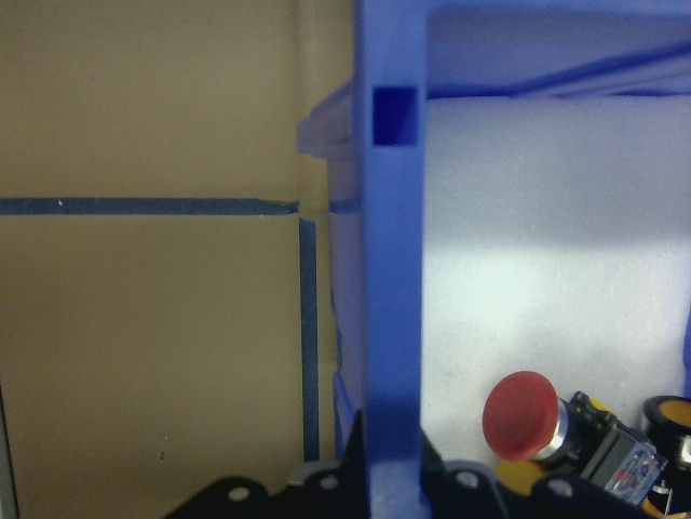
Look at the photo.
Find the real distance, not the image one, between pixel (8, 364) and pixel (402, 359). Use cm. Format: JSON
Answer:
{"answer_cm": 30.7}
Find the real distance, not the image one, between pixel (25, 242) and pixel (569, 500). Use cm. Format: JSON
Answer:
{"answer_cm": 30.4}
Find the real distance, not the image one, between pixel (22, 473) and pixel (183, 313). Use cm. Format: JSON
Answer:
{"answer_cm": 14.8}
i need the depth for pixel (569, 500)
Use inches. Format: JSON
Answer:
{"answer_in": 4.4}
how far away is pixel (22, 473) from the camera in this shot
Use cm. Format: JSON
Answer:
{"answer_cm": 31.4}
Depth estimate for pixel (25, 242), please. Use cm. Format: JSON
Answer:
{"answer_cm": 28.9}
